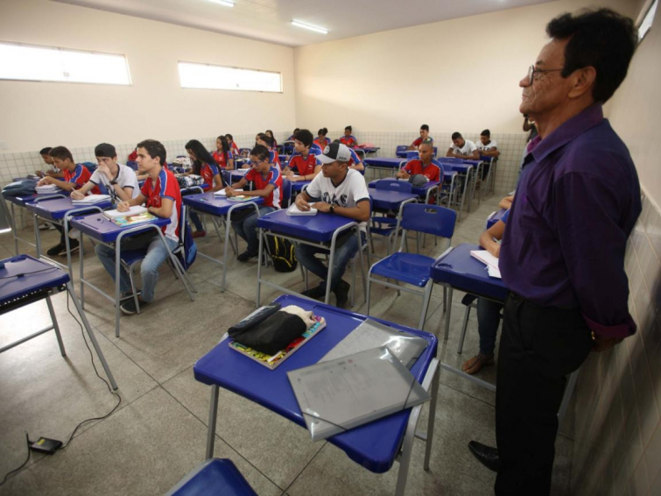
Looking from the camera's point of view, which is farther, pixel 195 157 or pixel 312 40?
pixel 312 40

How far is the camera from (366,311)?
8.70 feet

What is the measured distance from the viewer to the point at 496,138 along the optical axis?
7.02 metres

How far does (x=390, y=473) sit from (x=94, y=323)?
8.10ft

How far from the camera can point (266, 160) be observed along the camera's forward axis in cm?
351

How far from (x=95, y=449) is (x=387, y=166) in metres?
5.67

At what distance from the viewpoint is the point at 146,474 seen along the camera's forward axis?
4.75ft

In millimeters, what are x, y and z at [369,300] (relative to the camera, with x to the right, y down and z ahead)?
(278, 384, 2400)

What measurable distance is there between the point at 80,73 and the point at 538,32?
8.27 meters

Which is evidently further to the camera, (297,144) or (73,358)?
(297,144)

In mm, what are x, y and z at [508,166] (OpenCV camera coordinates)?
(3781, -1746, 7104)

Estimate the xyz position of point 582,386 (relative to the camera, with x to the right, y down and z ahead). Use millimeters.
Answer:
(1333, 732, 1779)

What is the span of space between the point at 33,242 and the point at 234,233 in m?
3.22

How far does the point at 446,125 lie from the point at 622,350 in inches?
286

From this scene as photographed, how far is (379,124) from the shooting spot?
851 cm

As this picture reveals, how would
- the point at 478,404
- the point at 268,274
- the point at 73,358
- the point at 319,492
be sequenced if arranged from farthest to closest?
the point at 268,274
the point at 73,358
the point at 478,404
the point at 319,492

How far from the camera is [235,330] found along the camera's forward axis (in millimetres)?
1047

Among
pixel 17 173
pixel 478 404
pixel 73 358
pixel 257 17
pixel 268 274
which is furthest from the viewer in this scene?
pixel 257 17

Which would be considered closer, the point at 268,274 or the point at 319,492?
the point at 319,492

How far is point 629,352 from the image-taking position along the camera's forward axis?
1153 mm

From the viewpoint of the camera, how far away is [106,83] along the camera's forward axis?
5825 millimetres

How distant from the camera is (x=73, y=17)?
5.21m

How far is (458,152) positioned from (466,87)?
1.62m
